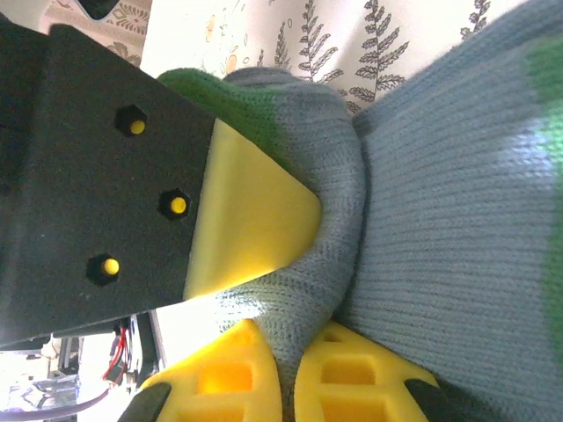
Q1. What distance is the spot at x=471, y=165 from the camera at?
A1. Maybe 6.4cm.

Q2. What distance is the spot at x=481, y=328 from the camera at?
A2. Maybe 6.1cm.

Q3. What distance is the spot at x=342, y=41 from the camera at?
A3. Maybe 10.2cm.

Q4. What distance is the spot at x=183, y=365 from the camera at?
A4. Maybe 6.9cm.

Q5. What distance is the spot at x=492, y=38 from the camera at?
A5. Maybe 6.3cm.

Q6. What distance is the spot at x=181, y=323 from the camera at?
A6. Maybe 20.1cm.

